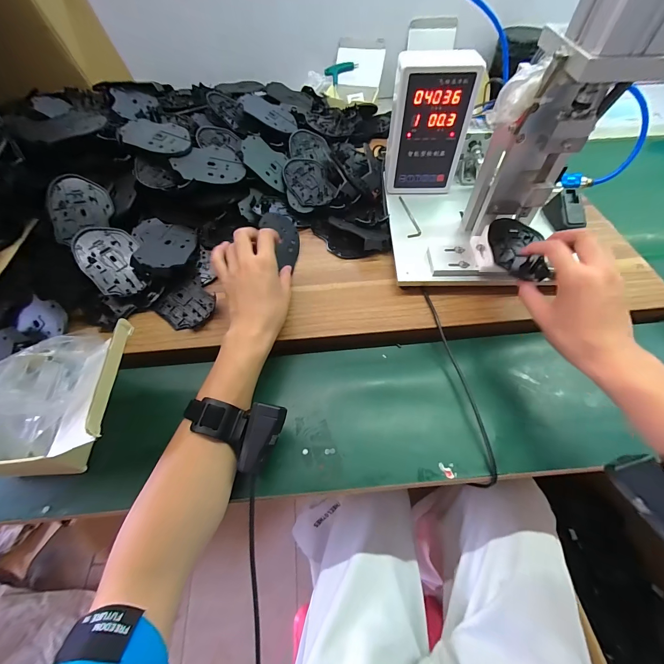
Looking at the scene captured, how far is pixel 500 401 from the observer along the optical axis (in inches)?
16.05

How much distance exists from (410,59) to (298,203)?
0.249m

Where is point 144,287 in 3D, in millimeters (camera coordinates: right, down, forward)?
(-262, -62, 438)

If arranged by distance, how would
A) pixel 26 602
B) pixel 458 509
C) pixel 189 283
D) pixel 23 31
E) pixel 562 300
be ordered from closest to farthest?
pixel 562 300 → pixel 189 283 → pixel 458 509 → pixel 23 31 → pixel 26 602

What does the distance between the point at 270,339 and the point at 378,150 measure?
498mm

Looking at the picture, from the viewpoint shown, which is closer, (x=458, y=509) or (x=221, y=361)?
(x=221, y=361)

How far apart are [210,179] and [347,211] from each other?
0.225 m

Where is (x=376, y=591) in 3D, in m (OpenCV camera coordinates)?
(0.056, 0.328, 0.398)

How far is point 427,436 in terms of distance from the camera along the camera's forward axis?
1.206 ft

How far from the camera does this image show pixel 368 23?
0.863 meters

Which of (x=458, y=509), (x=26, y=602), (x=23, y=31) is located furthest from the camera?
(x=26, y=602)

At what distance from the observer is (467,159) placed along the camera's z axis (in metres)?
0.560

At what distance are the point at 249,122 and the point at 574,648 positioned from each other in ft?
2.982

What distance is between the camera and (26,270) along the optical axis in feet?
1.398

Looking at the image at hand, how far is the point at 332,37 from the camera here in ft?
2.847

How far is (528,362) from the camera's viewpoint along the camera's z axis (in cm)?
41.9

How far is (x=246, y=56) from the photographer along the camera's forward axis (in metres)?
0.888

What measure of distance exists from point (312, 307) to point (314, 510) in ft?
1.242

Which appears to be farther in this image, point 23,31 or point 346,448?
point 23,31

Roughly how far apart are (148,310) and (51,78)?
1.942 ft

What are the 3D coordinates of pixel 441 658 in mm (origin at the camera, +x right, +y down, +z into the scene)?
(137, 412, 397)

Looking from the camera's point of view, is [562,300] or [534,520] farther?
[534,520]

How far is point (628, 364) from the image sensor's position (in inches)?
11.21
